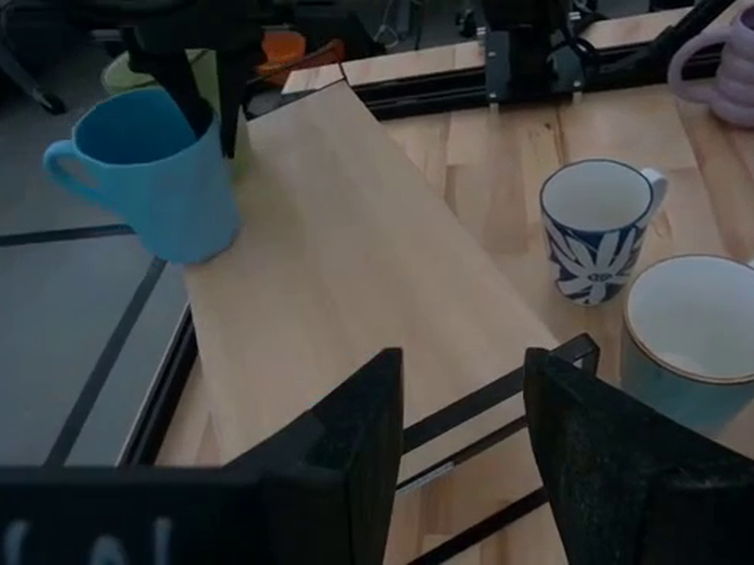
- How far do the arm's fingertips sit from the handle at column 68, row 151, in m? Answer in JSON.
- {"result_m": 0.32}
